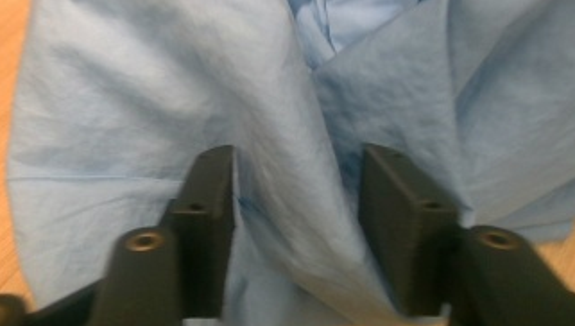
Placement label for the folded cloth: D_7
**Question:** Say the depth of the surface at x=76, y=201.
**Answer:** Approx. 4.5in.

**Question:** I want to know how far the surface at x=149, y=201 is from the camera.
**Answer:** Approx. 4.6in.

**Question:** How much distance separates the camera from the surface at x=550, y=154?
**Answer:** Approx. 4.9in.

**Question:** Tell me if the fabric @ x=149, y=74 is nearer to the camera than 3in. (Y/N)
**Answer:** N.

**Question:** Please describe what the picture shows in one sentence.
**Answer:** The picture shows a black two-fingered gripper positioned around a fold of crumpled light blue fabric lying on an orange-brown surface.

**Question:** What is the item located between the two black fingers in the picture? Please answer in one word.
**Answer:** Fabric

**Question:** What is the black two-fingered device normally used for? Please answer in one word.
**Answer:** Gripping

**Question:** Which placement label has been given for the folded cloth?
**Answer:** The placement label for the folded cloth is D_7.

